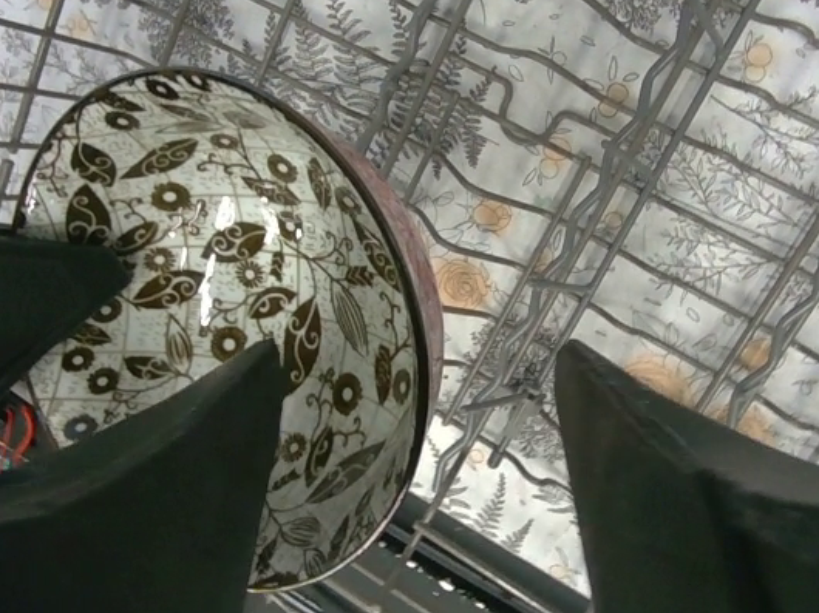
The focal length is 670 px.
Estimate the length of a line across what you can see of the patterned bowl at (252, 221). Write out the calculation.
Actual size: about 11.3 cm
Edges: (35, 164), (416, 457)
Apparent size = sqrt((416 - 35)^2 + (457 - 164)^2) = 481 px
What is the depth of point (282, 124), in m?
0.15
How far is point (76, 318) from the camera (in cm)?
17.2
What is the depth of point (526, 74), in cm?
31.7
